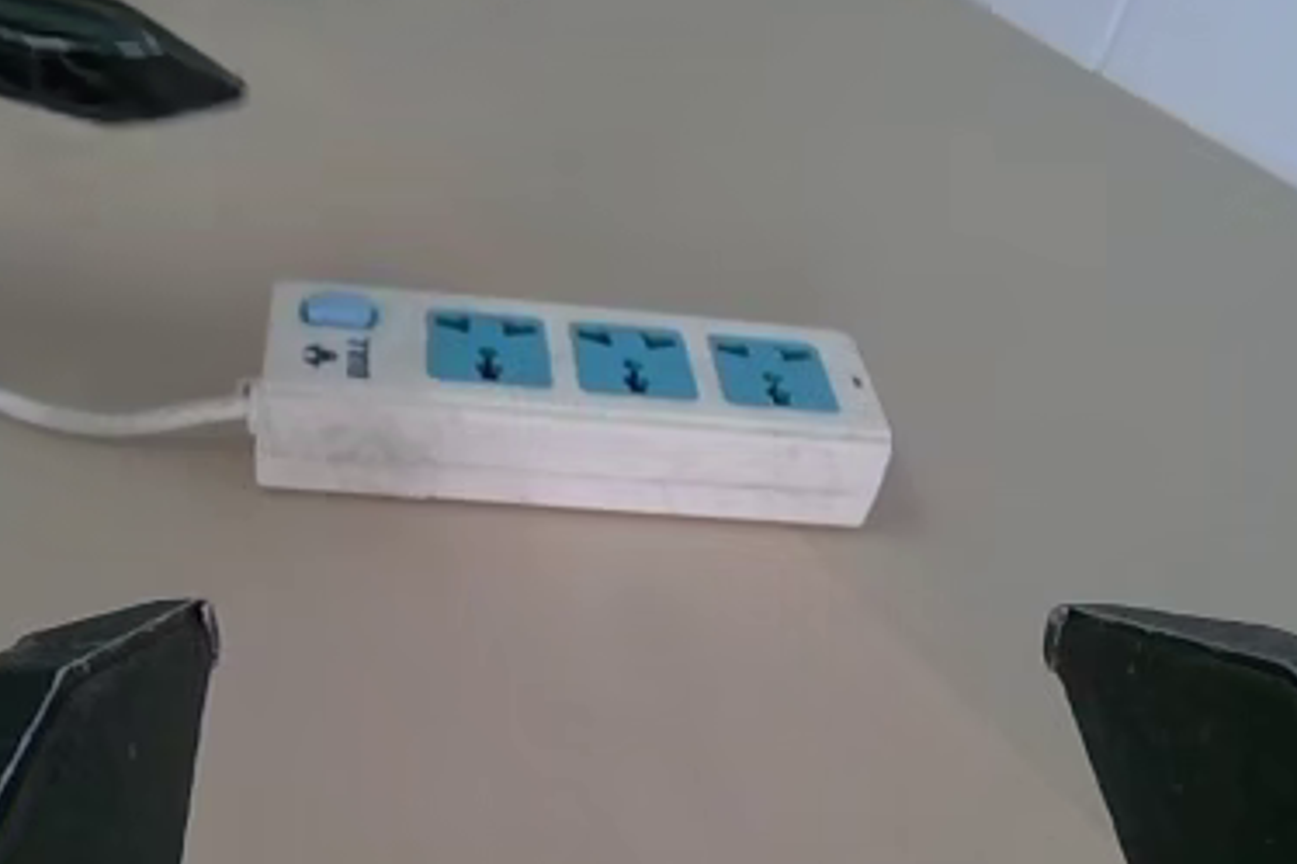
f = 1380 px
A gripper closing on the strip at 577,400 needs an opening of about 5.9 cm.
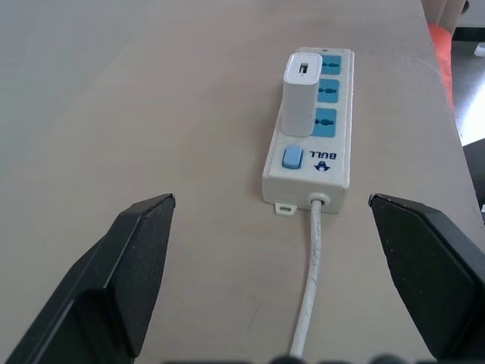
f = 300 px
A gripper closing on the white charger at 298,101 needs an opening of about 2.2 cm.
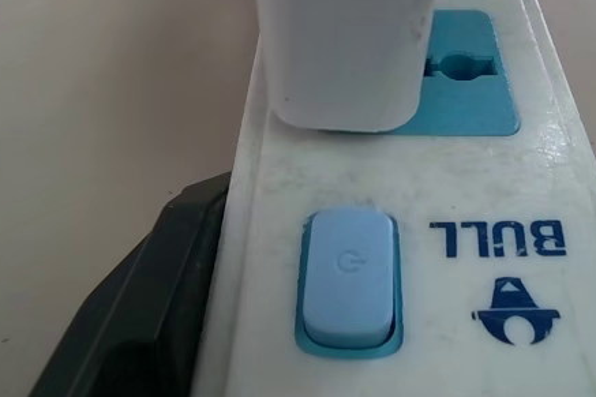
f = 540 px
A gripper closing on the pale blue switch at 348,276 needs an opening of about 1.2 cm.
